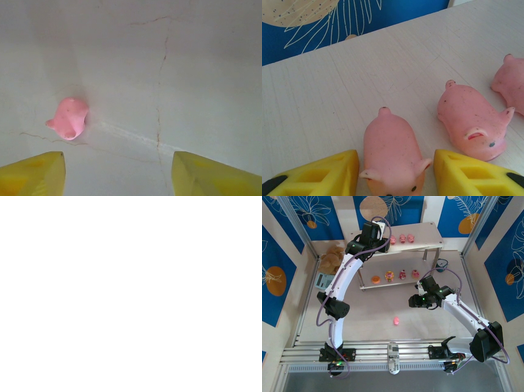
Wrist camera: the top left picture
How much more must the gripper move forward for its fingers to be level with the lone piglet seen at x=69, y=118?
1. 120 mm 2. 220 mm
1
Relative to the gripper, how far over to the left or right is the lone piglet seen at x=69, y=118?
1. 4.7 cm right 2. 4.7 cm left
2
